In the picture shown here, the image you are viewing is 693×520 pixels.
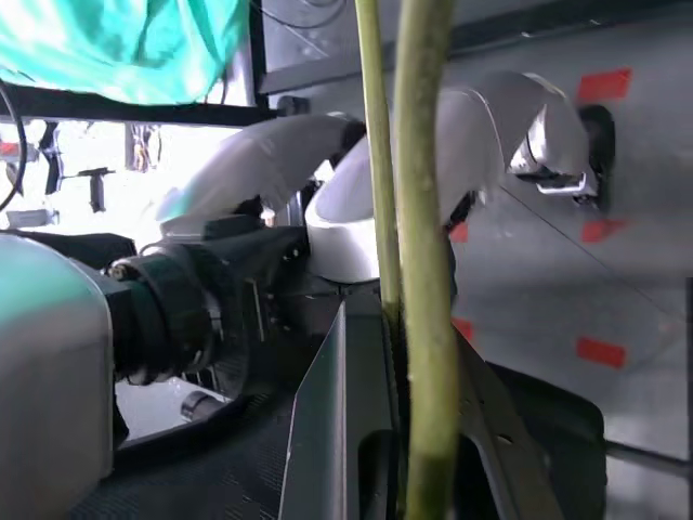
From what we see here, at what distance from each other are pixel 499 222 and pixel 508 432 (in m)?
0.736

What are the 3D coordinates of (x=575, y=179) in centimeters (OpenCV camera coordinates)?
(28.3, -9.7, 51.1)

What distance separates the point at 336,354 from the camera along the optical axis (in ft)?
0.244

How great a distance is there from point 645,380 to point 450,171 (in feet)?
2.032

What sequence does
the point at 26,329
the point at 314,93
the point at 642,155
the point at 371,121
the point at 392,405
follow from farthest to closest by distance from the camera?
the point at 314,93 > the point at 642,155 > the point at 26,329 > the point at 371,121 > the point at 392,405

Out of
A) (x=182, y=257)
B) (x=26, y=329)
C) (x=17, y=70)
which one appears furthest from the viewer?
(x=17, y=70)

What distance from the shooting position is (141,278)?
0.220 meters

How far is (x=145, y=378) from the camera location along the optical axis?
0.693ft

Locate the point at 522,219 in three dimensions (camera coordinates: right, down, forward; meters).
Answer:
(0.309, -0.069, 0.724)

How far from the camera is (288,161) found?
0.466m

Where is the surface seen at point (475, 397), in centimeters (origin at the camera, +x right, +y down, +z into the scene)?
(2.1, 2.2, 6.8)

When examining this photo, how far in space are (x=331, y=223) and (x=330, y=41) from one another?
0.777 metres

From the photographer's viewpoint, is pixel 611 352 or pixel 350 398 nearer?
pixel 350 398

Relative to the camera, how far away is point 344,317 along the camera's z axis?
8.0 centimetres

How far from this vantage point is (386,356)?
0.234 feet

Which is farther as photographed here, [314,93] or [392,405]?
[314,93]

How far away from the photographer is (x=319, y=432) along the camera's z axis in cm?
6.2

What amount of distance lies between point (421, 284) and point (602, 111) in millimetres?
704

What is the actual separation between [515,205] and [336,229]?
57.2cm

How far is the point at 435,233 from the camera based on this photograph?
0.061 m

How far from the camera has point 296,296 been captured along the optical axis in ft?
0.837

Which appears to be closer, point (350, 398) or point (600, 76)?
point (350, 398)
